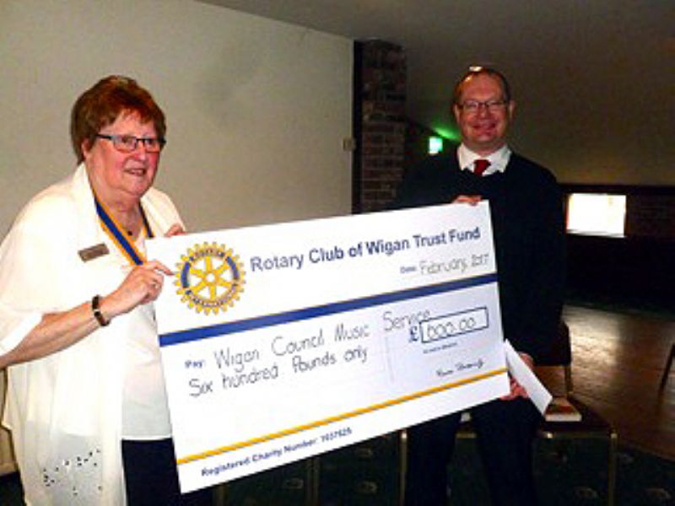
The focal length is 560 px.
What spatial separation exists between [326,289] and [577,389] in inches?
137

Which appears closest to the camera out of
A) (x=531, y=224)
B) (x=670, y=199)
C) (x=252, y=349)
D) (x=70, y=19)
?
(x=252, y=349)

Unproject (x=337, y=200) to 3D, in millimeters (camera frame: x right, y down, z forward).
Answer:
(-4, -463, 4883)

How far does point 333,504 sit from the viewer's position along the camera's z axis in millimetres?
2703

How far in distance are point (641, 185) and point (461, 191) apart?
6.78m

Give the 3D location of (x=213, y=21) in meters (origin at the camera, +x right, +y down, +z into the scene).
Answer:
(-0.84, -1.57, 3.77)

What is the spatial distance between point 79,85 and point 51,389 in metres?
2.34

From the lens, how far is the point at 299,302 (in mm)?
1508

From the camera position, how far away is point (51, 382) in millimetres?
1340

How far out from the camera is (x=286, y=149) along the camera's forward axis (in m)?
4.40

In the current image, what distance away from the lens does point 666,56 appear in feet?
16.6

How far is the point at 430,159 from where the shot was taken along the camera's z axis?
192 cm

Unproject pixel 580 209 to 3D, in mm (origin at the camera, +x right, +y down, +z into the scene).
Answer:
(3646, -651, 8320)

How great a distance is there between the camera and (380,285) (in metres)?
1.63

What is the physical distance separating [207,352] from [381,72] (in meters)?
4.11

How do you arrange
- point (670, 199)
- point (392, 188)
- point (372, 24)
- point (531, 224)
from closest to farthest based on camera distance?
1. point (531, 224)
2. point (372, 24)
3. point (392, 188)
4. point (670, 199)

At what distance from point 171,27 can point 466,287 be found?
278 cm

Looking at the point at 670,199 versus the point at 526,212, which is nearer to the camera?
the point at 526,212

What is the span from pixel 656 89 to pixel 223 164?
15.3 feet

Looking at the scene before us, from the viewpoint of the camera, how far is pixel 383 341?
5.35 ft

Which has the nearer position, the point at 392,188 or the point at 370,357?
the point at 370,357

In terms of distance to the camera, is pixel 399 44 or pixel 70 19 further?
pixel 399 44

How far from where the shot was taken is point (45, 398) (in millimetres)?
1345
